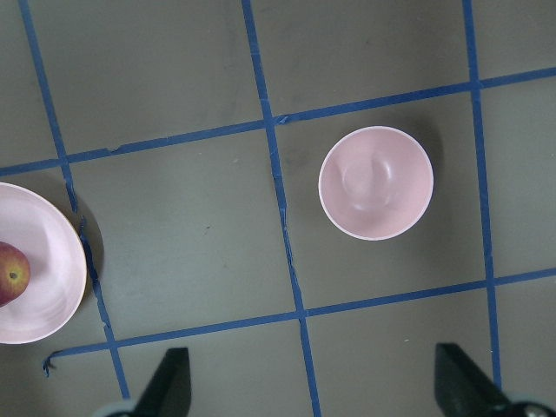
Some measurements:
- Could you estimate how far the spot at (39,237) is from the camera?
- The spot at (39,237) sits about 18.9 inches away.
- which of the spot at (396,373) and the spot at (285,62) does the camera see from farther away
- The spot at (396,373).
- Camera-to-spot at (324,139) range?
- Close to 18.3 inches.
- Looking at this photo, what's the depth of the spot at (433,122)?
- That's 18.1 inches.
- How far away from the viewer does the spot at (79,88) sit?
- 17.9 inches from the camera.
